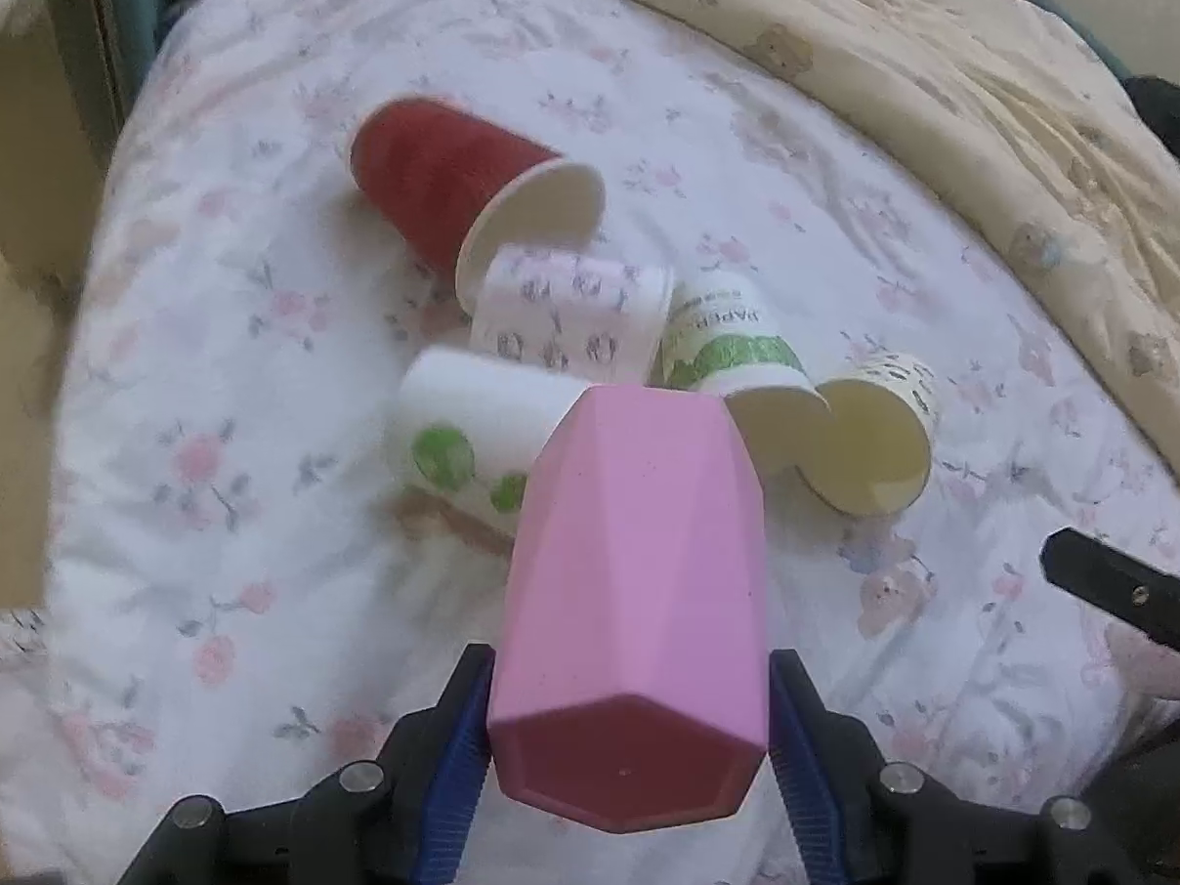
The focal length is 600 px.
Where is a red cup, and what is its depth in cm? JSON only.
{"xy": [465, 189], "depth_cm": 21.6}
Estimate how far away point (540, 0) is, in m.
0.41
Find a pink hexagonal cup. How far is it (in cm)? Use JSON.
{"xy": [627, 700], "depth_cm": 9.3}
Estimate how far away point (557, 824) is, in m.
0.20
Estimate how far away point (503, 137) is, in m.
0.23
